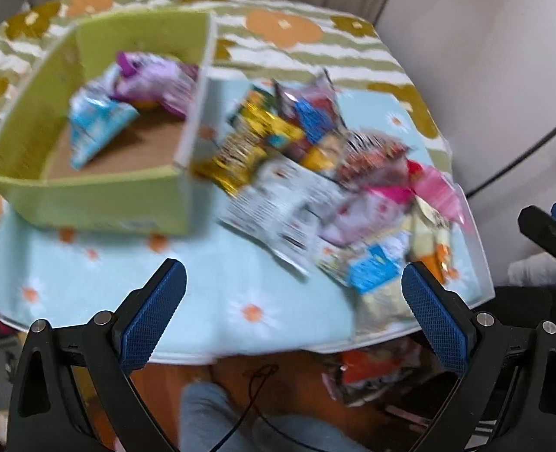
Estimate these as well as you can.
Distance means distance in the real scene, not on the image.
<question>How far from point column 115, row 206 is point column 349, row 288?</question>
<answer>~271 millimeters</answer>
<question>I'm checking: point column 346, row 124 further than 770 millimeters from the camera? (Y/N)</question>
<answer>N</answer>
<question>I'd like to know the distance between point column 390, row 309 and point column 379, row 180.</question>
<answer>~150 millimeters</answer>
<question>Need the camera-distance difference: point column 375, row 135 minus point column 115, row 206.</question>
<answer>~102 millimeters</answer>
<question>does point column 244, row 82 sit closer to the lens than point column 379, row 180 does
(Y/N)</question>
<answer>N</answer>
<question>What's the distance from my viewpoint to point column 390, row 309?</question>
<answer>~249 millimeters</answer>
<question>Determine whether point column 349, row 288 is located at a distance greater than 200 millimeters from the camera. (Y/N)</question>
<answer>Y</answer>
